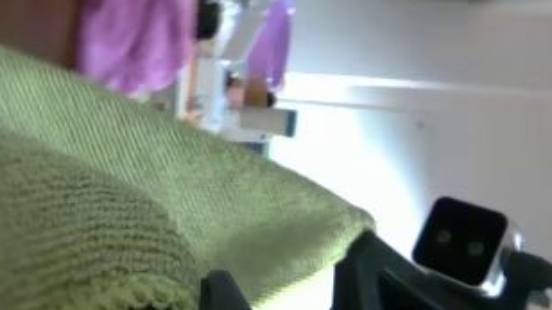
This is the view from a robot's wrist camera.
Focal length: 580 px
* **viewer distance to pixel <336, 309>:** 0.26 m
* **shallower of pixel <104, 67> and pixel <551, 140>:** Pixel <104, 67>
* **pixel <370, 24> depth:** 3.00 m
* **pixel <94, 65> distance from viewpoint:** 0.49 m
* **distance from camera to pixel <497, 40>:** 3.03 m
* **pixel <411, 74> camera distance:** 3.06 m
